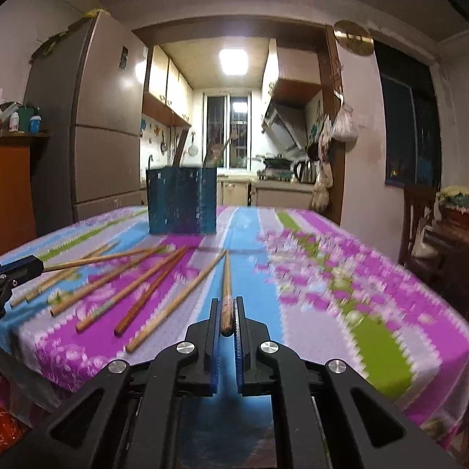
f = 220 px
[request] To bring the blue utensil holder at <181, 194> to the fridge at <86, 88>, should the robot move it toward the left or the right side of the image? Answer in JSON.
[reply] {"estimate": "left"}
[request] Suppose the fridge at <86, 88> doesn't move. Would the blue utensil holder at <181, 194> have to travel farther from the camera or closer to the camera to reach it? Answer in JSON.
[reply] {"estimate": "farther"}
[request] With fingers that open to 10 in, is the blue utensil holder at <181, 194> narrow enough for the gripper to close around it? Answer in JSON.
[reply] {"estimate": true}
[request] with the fridge at <86, 88> as reference, is the blue utensil holder at <181, 194> up or down in the image
Answer in JSON.
[reply] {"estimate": "down"}
